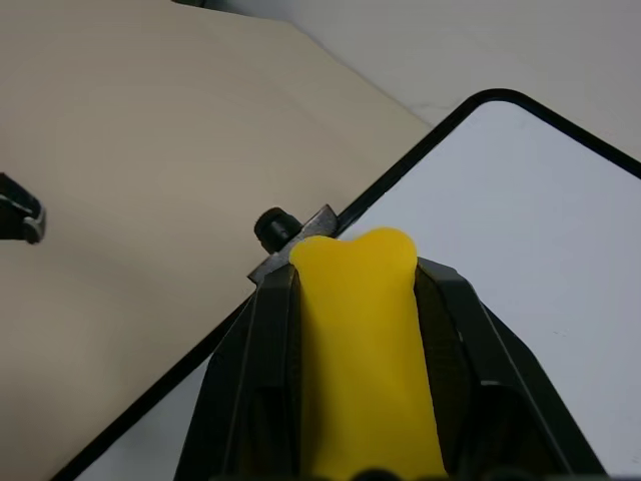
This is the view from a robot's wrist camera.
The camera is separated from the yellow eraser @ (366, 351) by 3.4 in.
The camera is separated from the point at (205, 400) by 2.4 in.
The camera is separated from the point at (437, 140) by 5.3 in.
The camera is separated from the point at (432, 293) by 3.2 in.
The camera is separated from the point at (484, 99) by 5.4 in.
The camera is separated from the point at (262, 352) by 2.6 in.
